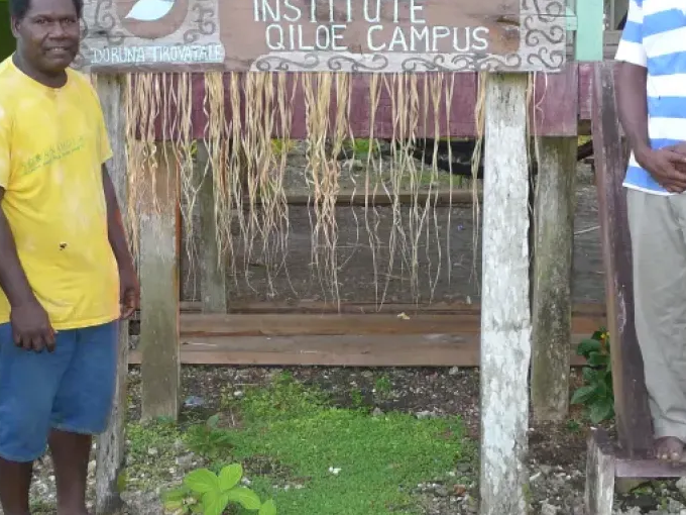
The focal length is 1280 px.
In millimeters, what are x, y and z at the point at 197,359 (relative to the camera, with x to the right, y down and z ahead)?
(-662, 464, 5914)

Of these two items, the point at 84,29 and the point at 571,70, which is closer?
the point at 84,29

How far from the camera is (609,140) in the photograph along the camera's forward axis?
4.33 meters

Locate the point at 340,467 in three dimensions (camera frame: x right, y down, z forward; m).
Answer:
(-0.01, 0.76, 4.71)

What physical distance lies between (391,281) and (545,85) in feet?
10.9

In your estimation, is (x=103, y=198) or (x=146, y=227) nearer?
(x=103, y=198)

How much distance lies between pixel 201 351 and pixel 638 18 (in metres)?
2.99

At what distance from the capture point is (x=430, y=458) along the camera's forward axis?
4.76 meters

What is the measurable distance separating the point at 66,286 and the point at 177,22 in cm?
85

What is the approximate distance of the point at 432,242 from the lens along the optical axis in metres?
9.25

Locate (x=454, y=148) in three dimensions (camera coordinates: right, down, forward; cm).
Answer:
(77, -75, 878)

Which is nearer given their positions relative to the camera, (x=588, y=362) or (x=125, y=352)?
(x=125, y=352)

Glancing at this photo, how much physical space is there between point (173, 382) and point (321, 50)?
203 centimetres

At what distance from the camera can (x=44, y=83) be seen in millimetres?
3465

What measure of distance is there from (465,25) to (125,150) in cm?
119

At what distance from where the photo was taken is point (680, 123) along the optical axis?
3551mm

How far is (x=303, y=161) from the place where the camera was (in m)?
10.3

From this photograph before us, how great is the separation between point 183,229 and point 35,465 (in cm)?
356

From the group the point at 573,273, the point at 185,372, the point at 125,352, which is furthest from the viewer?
the point at 573,273

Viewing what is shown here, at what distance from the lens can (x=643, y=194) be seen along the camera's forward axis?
12.0ft

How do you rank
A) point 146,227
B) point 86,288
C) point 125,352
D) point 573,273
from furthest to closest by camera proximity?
point 573,273, point 146,227, point 125,352, point 86,288

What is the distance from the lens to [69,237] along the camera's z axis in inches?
137

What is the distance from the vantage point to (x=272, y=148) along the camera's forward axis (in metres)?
4.85
